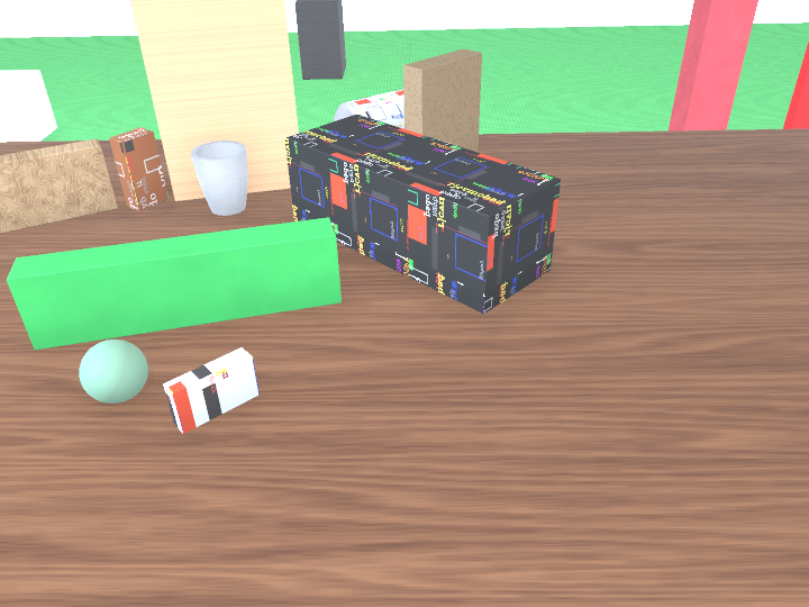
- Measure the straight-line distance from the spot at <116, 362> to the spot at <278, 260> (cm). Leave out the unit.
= 14
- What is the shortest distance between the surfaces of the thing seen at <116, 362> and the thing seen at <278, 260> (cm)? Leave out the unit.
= 5
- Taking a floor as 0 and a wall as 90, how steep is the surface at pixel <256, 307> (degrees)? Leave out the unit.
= 90
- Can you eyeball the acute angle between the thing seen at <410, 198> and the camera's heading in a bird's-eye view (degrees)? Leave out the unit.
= 45
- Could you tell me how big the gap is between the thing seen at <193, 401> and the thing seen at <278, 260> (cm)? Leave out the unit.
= 9
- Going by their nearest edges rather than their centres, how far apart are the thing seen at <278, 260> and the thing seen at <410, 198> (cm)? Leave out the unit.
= 5
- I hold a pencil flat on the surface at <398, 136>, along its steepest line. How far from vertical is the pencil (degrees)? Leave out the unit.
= 90
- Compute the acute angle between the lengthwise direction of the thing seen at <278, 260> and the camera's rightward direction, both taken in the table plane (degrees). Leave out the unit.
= 14
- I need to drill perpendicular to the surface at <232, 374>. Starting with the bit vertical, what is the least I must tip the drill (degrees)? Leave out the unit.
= 90
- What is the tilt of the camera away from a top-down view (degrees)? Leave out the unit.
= 56
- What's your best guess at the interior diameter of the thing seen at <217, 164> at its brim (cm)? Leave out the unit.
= 4
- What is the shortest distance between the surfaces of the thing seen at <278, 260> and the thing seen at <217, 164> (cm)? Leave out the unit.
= 15
